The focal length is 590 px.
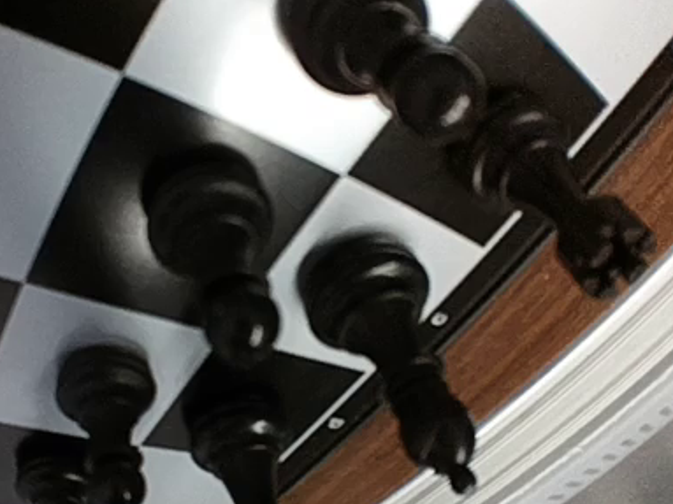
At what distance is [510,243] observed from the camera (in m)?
0.098

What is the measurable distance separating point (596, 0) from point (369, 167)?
0.040m

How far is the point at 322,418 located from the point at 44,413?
0.175 feet

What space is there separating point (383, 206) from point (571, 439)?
17.4 centimetres

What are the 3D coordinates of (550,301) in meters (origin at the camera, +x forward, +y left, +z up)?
(0.145, -0.055, -0.012)

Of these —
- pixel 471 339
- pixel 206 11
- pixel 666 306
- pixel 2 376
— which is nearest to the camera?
pixel 206 11

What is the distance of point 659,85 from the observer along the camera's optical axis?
86mm

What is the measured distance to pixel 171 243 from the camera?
66 mm

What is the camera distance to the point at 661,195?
0.437ft

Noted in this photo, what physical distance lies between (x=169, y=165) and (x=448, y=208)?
42mm

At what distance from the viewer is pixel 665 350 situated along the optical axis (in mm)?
192

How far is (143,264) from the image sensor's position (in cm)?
7.5

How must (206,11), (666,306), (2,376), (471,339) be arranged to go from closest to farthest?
(206,11), (2,376), (471,339), (666,306)

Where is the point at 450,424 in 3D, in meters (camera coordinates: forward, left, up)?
(0.068, -0.014, -0.020)

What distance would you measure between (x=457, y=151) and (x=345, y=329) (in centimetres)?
2.9

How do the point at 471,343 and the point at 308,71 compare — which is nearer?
the point at 308,71

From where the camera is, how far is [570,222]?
0.066 meters

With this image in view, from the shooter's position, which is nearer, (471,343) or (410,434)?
(410,434)

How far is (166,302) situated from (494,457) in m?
0.157

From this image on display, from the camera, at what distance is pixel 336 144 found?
7.4cm

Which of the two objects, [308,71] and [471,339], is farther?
[471,339]

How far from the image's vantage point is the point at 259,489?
9.2 centimetres

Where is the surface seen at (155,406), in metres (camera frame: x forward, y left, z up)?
(0.094, 0.030, -0.026)
